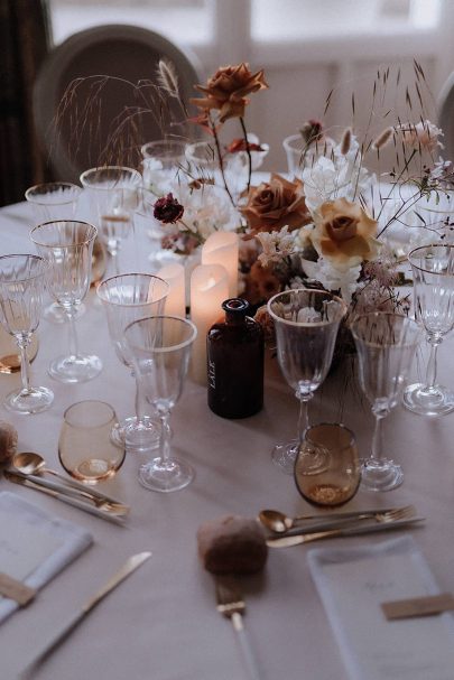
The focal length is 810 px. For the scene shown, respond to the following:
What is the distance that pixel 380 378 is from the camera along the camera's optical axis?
981 mm

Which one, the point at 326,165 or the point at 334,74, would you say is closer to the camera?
the point at 326,165

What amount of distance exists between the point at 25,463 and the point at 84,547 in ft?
0.60

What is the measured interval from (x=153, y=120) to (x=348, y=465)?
1.44 meters

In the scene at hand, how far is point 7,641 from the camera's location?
2.68 feet

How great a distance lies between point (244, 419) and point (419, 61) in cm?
222

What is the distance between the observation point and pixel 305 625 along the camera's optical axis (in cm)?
83

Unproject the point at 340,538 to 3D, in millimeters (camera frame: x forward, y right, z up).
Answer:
(953, 134, -234)

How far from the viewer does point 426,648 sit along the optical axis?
0.80 metres

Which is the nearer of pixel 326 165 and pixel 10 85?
pixel 326 165

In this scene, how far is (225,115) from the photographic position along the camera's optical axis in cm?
124

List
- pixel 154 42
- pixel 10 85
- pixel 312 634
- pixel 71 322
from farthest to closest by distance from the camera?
pixel 10 85 > pixel 154 42 > pixel 71 322 > pixel 312 634

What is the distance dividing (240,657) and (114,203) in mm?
895

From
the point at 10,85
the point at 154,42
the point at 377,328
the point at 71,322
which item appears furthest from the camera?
the point at 10,85

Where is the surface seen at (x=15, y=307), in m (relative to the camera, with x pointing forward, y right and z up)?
(1.16, -0.30, 0.05)

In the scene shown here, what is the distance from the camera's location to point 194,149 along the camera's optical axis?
1.62 m

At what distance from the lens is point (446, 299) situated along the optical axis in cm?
112

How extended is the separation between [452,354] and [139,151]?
698mm

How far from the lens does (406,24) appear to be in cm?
296

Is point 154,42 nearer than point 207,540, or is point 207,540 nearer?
point 207,540

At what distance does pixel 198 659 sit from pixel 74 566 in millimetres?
198

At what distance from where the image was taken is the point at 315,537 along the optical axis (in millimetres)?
950

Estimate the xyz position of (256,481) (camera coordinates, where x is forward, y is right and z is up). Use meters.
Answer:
(1.05, 0.04, -0.18)
